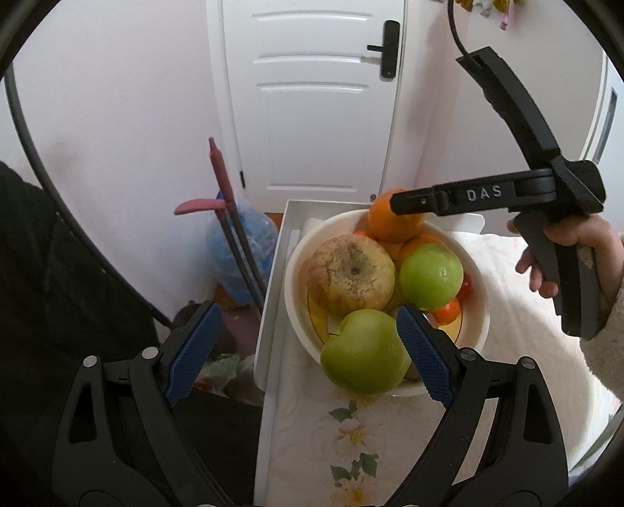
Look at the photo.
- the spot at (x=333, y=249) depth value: 0.184 metres
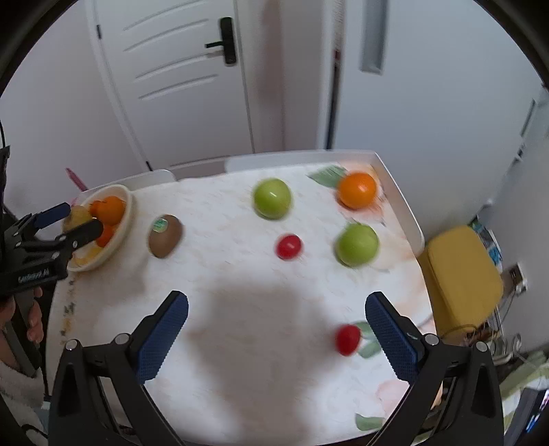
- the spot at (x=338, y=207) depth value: 0.306 metres
